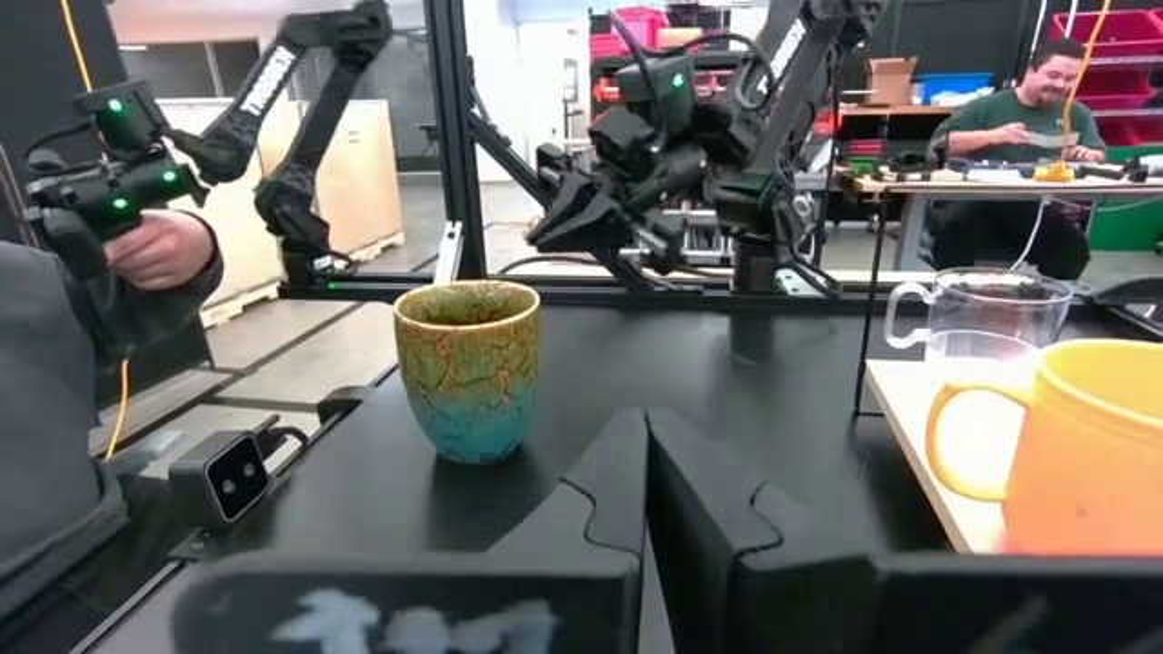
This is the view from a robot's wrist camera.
Q: What would you say the width of the mug is, in cm?
A: 9
Q: Estimate the actual length of the mug. [cm]
A: 13
Q: Not the pixel distance, the real one: how far is the mug at pixel (469, 371) from the orange cup at pixel (1073, 445), in cm?
A: 30
